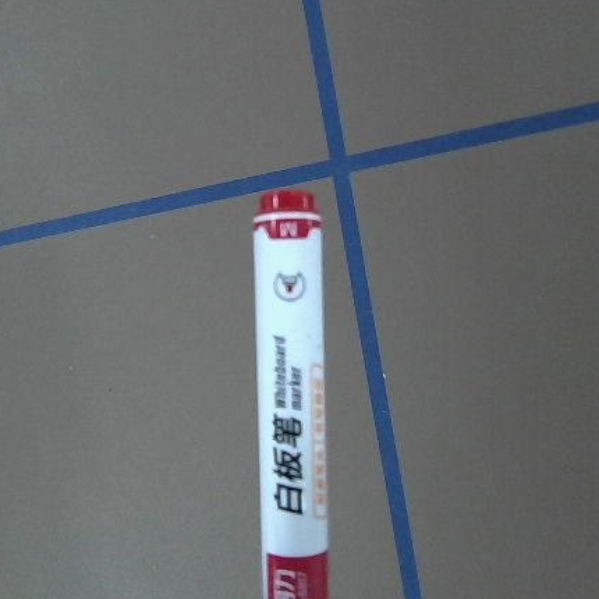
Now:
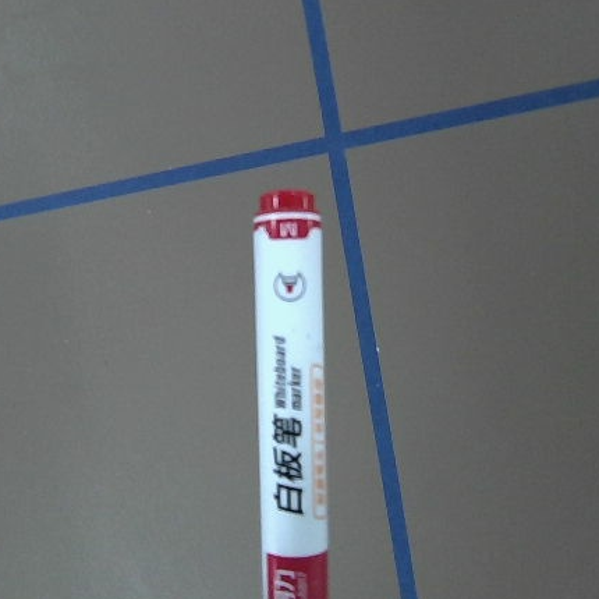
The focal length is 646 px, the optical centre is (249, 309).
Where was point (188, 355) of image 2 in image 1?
[193, 380]
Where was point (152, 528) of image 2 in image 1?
[157, 555]
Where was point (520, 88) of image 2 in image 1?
[524, 110]
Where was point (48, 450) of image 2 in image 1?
[51, 476]
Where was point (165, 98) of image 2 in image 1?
[168, 122]
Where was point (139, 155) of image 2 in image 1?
[143, 179]
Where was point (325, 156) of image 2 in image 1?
[329, 179]
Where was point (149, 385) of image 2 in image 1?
[154, 409]
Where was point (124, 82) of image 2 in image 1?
[127, 107]
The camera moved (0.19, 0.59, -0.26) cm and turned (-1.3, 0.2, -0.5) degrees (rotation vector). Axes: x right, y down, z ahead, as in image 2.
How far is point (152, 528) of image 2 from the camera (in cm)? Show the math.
Match in image 1: (157, 555)
Lens distortion: small
Without the rotation = (157, 555) rotated by (1.3, -0.2, 0.5) degrees = (153, 538)
Shift in y = 538 − 528 = 10 px
Pixels from centre = 538 − 309 = 229 px
Depth = (focal length × move down − pixels from centre × move ahead) ÷ shift = (646 × 0.59 − 229 × (-0.26)) ÷ 10 = (381.14 − (-59.54)) ÷ 10 = 440.68 ÷ 10 = 44.1 cm
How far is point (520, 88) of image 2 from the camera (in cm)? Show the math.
Match in image 1: (524, 110)
Lens distortion: small
Without the rotation = (524, 110) rotated by (1.3, -0.2, 0.5) degrees = (525, 97)
Shift in y = 97 − 88 = 9 px, too small to triangulate
Estimated depth ≈ 36.2 cm
